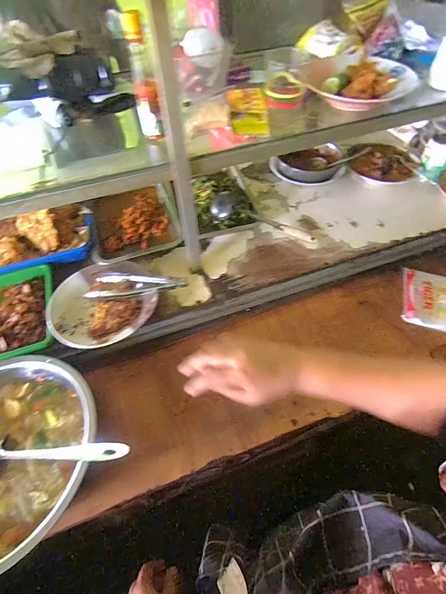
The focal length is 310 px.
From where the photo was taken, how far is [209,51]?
0.56m

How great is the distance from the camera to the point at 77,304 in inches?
24.07

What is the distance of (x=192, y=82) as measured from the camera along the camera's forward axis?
1.984ft

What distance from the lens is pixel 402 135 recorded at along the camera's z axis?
961mm

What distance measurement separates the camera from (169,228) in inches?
29.67

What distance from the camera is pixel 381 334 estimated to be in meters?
0.63

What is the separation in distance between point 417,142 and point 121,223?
906 millimetres

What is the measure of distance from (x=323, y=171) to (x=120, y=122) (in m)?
0.51

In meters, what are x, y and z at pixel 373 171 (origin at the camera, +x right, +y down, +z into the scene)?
(0.407, -0.338, 0.820)

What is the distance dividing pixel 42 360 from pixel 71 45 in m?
0.54

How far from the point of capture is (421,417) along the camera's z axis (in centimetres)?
34.9

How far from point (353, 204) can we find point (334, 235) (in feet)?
0.40

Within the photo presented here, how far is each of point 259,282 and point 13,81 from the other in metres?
0.55

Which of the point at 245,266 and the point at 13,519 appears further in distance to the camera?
the point at 245,266

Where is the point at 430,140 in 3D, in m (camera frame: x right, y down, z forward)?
(0.543, -0.409, 0.795)

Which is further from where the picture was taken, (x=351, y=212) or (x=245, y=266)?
(x=351, y=212)

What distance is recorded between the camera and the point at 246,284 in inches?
25.74

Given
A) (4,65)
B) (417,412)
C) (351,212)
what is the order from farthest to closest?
(351,212), (4,65), (417,412)

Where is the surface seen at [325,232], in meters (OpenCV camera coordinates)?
(0.249, -0.155, 0.738)

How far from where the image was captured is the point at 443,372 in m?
0.39

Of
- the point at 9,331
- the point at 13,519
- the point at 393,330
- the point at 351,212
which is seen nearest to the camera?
the point at 13,519

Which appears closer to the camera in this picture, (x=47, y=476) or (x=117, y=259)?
(x=47, y=476)

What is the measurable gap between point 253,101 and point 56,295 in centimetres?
50.1
